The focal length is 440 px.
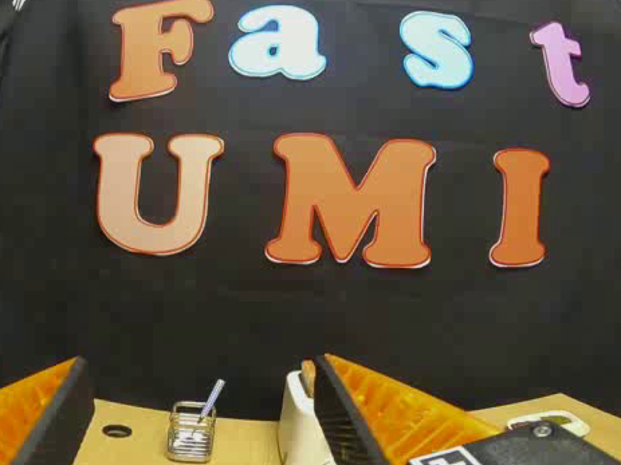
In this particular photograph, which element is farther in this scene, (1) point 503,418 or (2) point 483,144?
(2) point 483,144

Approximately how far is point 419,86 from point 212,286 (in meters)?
0.687

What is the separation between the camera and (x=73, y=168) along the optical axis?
0.873 metres

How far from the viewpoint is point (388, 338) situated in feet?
2.899

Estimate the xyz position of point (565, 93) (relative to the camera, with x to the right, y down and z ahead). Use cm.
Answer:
(73.0, -39.2, 100.7)

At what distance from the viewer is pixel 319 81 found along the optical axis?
937 millimetres

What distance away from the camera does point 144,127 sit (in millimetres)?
902

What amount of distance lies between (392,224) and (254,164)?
32.0 centimetres

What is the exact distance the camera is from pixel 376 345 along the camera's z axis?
880 mm

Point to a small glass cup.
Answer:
[191, 432]

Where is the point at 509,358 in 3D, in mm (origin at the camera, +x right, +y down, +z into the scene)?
(474, 340, 912)

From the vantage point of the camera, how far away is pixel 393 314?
88.8cm

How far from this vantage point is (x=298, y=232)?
0.880 m

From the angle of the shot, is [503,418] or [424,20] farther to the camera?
[424,20]

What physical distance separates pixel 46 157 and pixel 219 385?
68.9 cm

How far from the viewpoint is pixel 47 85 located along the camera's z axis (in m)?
0.873

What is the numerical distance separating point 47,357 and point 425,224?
0.897 m
